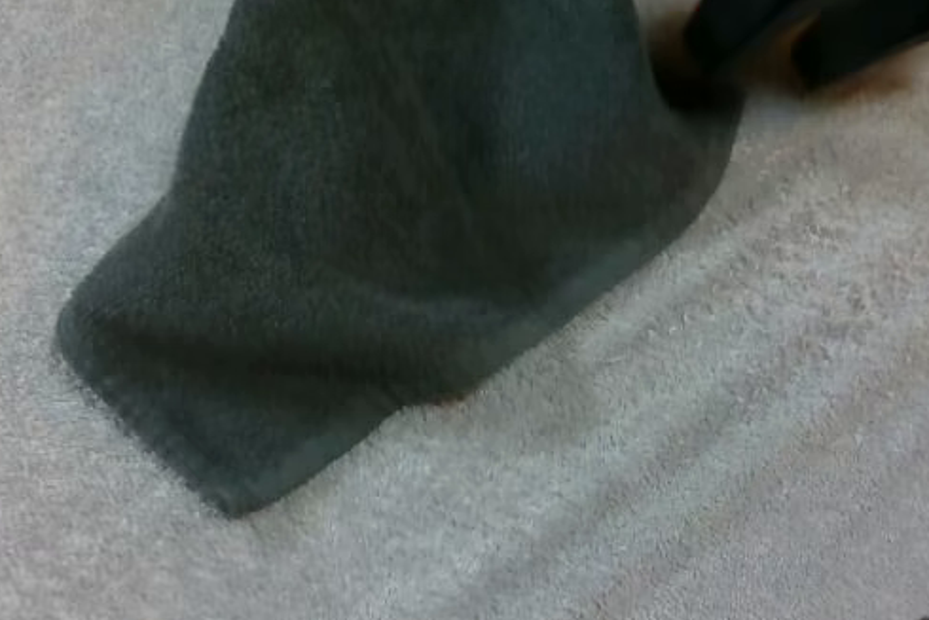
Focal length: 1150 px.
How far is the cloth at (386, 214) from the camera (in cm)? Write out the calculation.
Actual size ≈ 13.9 cm
Opposite edges: (237, 4), (497, 369)
Size in pixels = √((497 - 237)² + (369 - 4)²) = 448 px
Distance from the camera = focal length × actual size / size in pixels = 1150 × 13.9 / 448 = 35.7 cm
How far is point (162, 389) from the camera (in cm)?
35.8
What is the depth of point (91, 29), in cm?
42.1
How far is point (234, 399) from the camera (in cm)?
36.2
